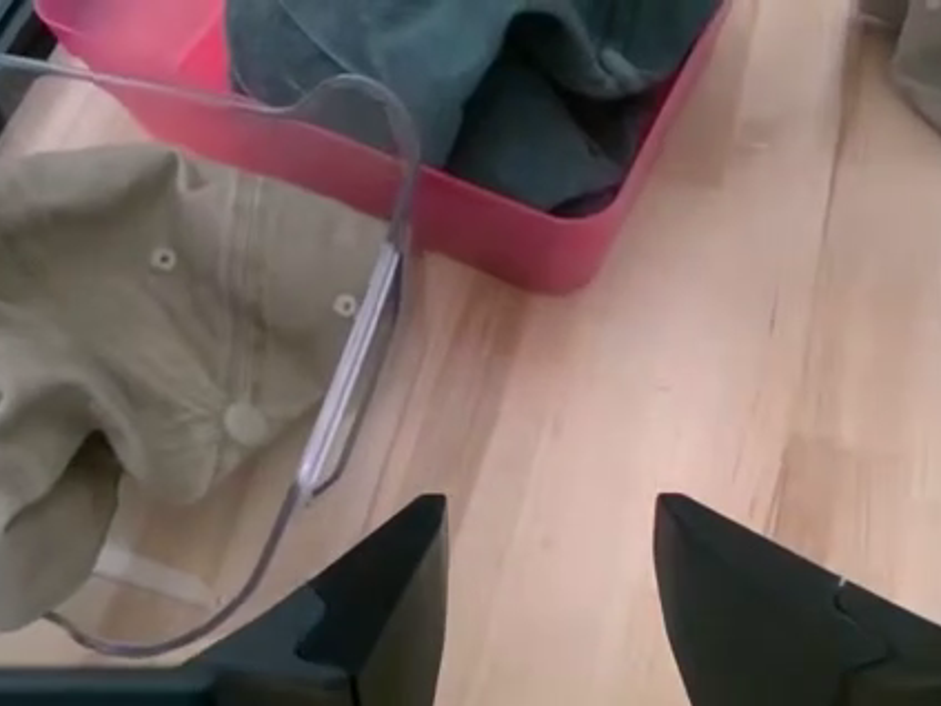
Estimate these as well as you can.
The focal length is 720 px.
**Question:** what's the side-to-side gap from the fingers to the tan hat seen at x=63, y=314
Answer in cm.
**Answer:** left 14.1 centimeters

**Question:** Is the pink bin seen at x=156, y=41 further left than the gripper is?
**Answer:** yes

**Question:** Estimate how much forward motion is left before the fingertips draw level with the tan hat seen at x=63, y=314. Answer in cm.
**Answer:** 11.7 centimeters

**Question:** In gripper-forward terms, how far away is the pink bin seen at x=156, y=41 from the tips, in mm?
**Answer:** 273 millimeters

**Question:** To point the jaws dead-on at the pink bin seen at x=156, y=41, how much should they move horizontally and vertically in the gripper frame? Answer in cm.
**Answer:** left 16.7 centimeters / up 10.2 centimeters

